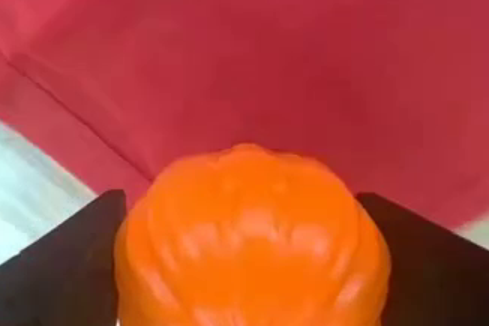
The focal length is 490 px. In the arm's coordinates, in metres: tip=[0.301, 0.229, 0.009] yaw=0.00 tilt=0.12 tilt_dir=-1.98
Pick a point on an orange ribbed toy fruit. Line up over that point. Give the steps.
Orange ribbed toy fruit: at (252, 266)
Spot straight below the gripper: (253, 210)
Error right in the image ≈ -0.001 m
Error up in the image ≈ 0.010 m (as if seen from straight overhead; perspective puts the point's pixel below the landing spot)
Image right, in the arm's axes = (cos(yaw), sin(yaw)) = (cos(0.00), sin(0.00)) = (1.000, 0.000)
Image up, in the arm's axes = (-sin(yaw), cos(yaw)) = (0.000, 1.000)
Move = error right × image right + error up × image up = -0.001 × (1.000, 0.000) + 0.010 × (0.000, 1.000) = (-0.001, 0.010) m
Goal = tip + move = (0.301, 0.229) + (-0.001, 0.010) = (0.300, 0.239) m
Distance to move = √((-0.001)² + 0.010²) = 0.010 m
Lined up before moving (within 0.02 m)? 0.010 < 0.02, so yes
